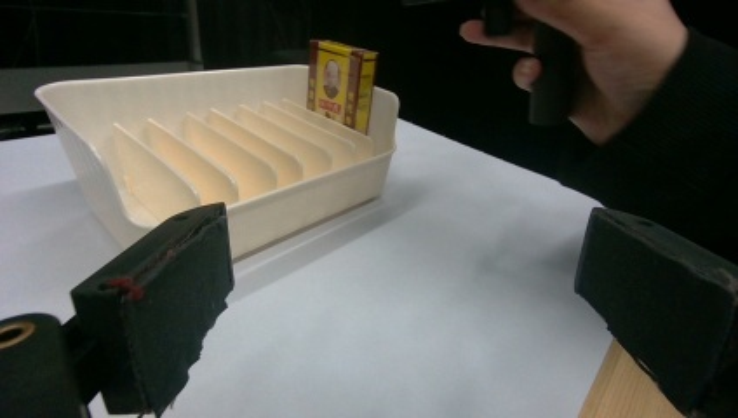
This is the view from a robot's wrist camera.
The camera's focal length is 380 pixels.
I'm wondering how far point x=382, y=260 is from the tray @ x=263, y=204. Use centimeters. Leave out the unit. 9.6
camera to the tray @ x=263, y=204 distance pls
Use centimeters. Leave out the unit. 24.4
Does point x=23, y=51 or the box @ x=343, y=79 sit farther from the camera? point x=23, y=51
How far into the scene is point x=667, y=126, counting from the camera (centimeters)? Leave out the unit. 20.2
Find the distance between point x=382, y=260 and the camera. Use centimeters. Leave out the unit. 28.3
